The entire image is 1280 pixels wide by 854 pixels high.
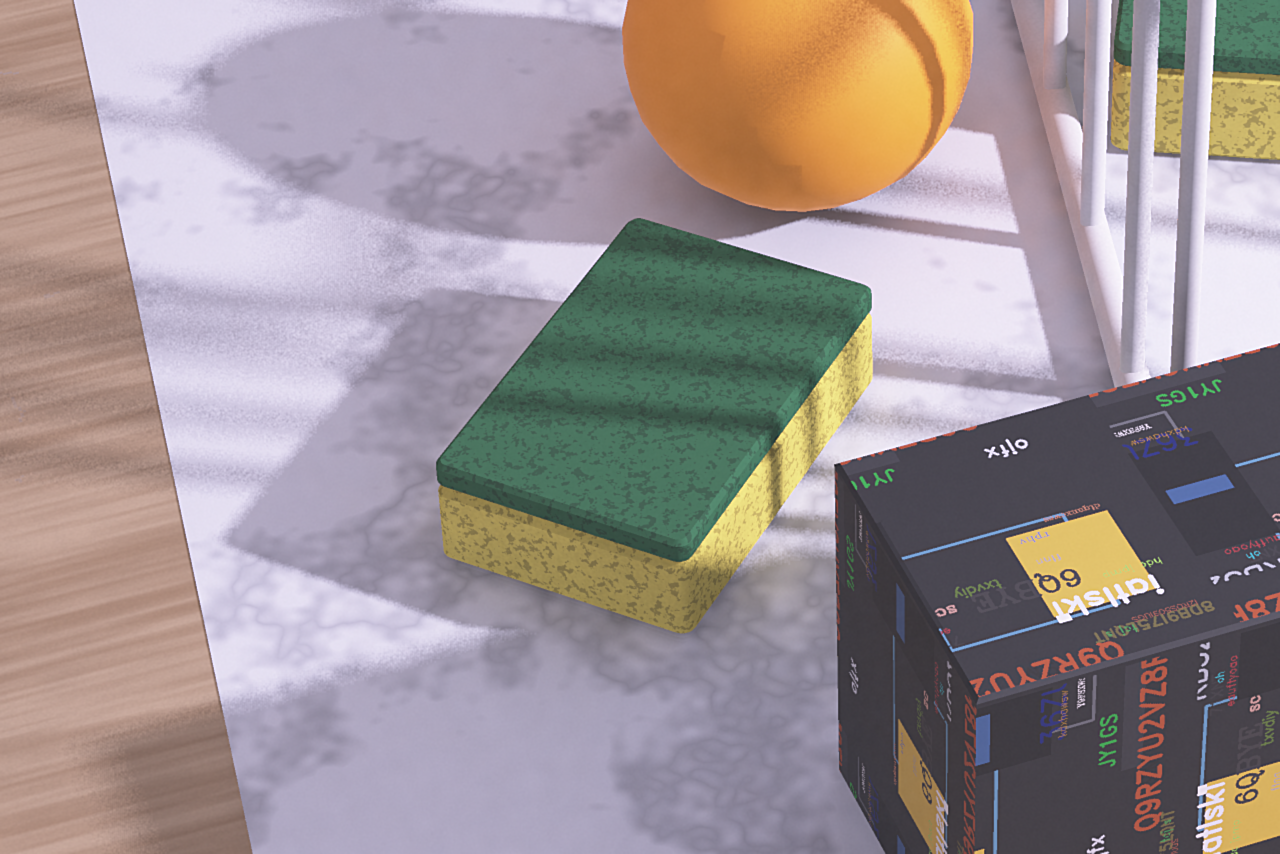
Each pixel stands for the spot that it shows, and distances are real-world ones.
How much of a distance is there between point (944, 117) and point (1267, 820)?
0.214 meters

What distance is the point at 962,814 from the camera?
0.817 m

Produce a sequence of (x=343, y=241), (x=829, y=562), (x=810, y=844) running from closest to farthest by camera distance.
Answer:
(x=810, y=844) < (x=829, y=562) < (x=343, y=241)

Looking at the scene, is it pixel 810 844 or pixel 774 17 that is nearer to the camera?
pixel 810 844

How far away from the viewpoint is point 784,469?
3.084 ft

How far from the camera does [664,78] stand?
98.6 cm

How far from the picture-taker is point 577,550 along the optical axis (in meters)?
0.917

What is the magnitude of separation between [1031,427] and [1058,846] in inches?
3.01

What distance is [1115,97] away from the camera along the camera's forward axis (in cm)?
102.0

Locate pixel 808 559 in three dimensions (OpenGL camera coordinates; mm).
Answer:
(34, -27, -936)

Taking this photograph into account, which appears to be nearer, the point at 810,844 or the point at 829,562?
the point at 810,844

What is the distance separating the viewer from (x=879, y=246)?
1.009 meters

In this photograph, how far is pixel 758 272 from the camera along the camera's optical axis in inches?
37.90

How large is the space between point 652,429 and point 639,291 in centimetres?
4.3

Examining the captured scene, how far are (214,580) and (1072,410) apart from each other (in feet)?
0.627

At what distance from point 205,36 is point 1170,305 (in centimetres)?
23.8

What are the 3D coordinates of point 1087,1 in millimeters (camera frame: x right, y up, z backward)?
(92, 87, -960)

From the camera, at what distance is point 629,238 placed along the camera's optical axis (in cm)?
97.2

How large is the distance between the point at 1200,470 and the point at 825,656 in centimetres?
11.1

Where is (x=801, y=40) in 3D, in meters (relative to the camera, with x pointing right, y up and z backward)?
(0.034, 0.080, -0.970)

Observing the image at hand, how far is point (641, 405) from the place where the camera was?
933 mm

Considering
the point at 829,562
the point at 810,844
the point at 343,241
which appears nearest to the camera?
the point at 810,844
